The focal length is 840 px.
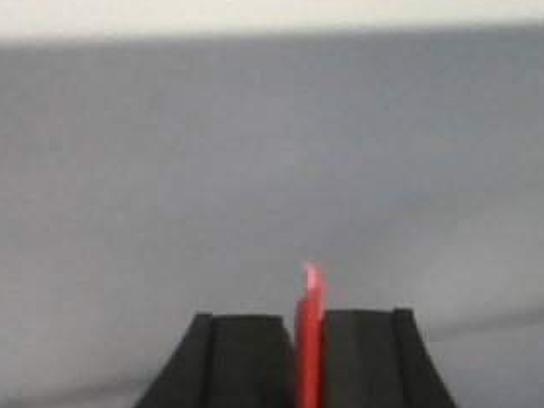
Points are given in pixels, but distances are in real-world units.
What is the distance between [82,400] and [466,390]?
25.5 cm

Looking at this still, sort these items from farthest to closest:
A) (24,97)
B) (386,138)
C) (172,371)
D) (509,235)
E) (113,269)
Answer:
(509,235), (386,138), (113,269), (24,97), (172,371)

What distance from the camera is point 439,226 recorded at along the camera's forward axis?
2.095 feet

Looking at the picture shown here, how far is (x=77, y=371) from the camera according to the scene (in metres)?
0.575

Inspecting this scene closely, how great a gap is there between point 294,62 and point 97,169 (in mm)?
151

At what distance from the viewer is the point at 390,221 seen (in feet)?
2.049

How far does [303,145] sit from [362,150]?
4.6 centimetres

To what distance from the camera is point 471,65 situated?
614 mm

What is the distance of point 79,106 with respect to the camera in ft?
1.752

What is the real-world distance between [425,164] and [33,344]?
30.2cm

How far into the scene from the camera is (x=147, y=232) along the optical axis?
1.865ft

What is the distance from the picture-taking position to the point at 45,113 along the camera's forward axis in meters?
0.528

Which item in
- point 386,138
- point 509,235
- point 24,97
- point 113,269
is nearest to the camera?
point 24,97

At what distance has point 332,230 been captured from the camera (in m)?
0.611

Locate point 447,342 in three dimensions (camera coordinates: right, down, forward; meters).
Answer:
(0.134, 0.105, 0.640)

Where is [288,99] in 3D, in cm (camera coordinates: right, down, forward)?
(1.1, -7.2, 57.7)

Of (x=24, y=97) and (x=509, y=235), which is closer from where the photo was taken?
(x=24, y=97)

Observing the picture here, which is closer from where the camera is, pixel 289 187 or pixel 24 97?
pixel 24 97

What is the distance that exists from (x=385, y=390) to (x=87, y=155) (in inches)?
18.36

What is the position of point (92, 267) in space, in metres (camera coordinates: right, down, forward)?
(-0.118, 0.042, 0.562)

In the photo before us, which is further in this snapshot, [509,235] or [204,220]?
[509,235]

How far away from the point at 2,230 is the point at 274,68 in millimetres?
205

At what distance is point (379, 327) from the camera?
0.367ft
